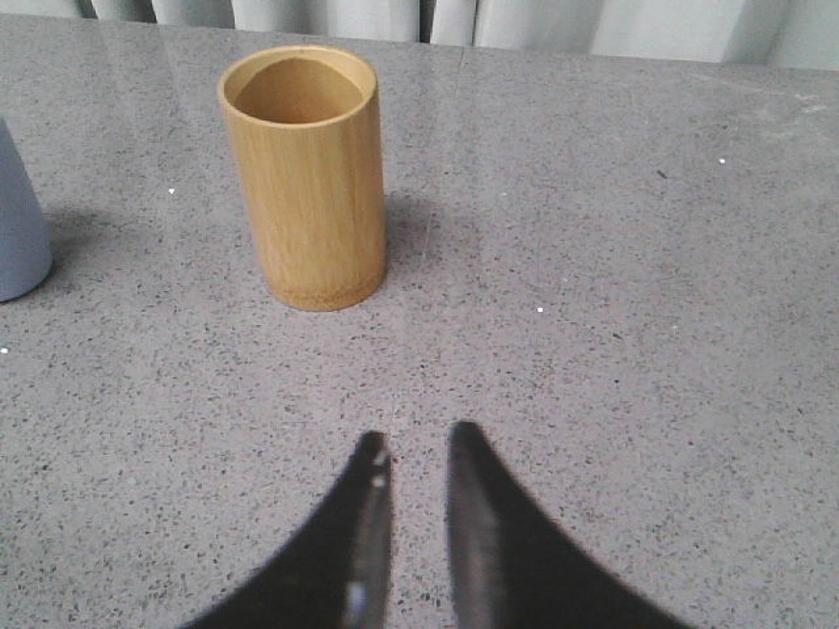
Test: the bamboo cylinder at x=298, y=104 width greater than 10 cm? Answer yes or no.
no

Report the depth value at the bamboo cylinder at x=298, y=104. (Unit: centimeters)
36.8

